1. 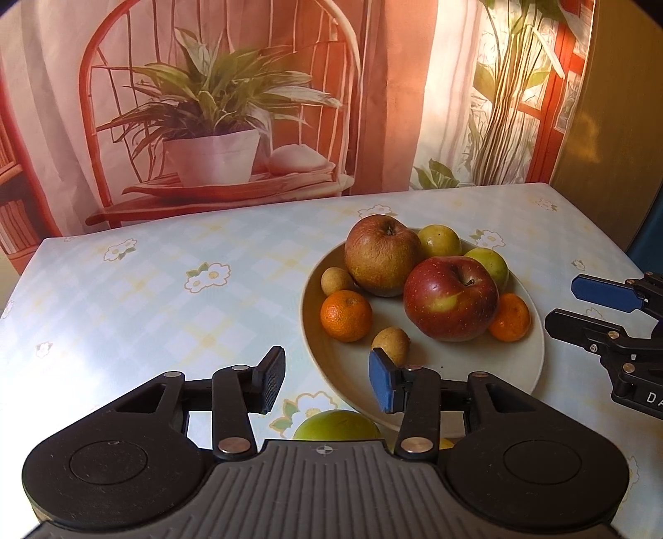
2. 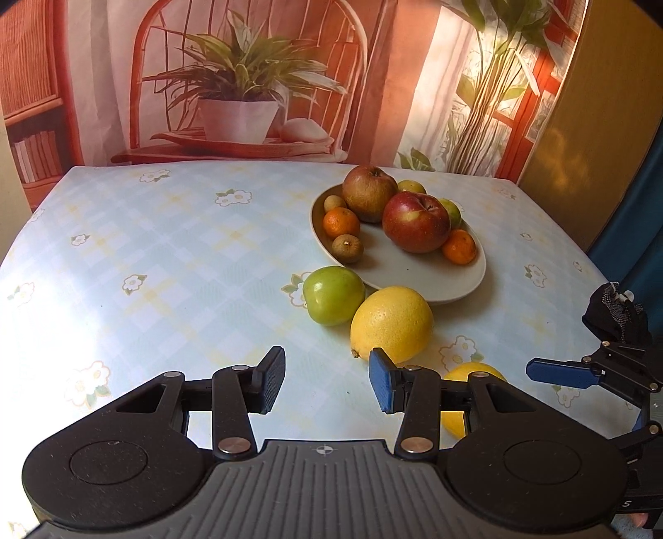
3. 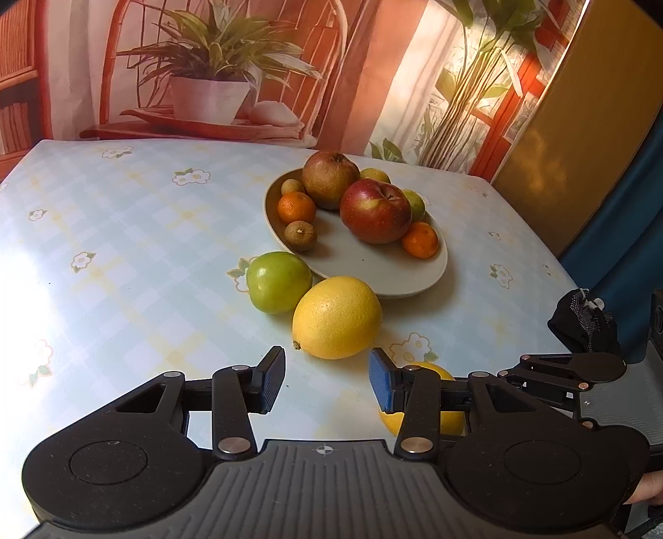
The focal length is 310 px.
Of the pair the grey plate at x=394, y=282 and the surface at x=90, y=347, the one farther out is the grey plate at x=394, y=282.
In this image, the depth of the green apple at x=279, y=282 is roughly 8.3 in.
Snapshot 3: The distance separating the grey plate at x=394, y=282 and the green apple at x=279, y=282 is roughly 4.9 in.
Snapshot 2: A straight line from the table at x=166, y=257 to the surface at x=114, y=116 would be 14.8 in long.
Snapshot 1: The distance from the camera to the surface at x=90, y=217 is 16.2 in.
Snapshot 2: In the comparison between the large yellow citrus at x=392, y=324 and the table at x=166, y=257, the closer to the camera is the large yellow citrus.
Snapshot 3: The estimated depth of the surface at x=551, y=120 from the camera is 21.1 in.
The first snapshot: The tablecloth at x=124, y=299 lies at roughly 10.0 in from the camera.
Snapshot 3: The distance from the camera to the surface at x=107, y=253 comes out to 8.8 in.
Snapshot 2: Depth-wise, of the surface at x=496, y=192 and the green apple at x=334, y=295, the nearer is the green apple at x=334, y=295.
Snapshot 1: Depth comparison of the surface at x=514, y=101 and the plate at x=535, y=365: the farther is the surface at x=514, y=101.
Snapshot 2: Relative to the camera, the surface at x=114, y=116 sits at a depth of 15.8 in.
